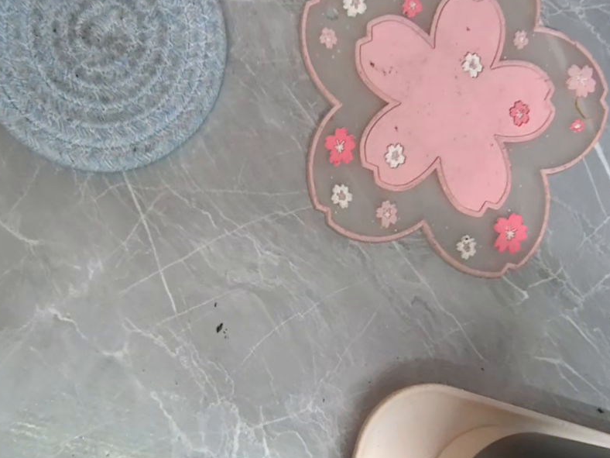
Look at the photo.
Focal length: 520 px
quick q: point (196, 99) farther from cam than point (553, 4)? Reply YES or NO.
NO
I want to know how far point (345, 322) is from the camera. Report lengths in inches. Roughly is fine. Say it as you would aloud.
ten inches
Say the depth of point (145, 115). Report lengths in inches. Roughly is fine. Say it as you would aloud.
nine inches
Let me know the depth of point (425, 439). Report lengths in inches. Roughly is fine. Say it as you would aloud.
nine inches
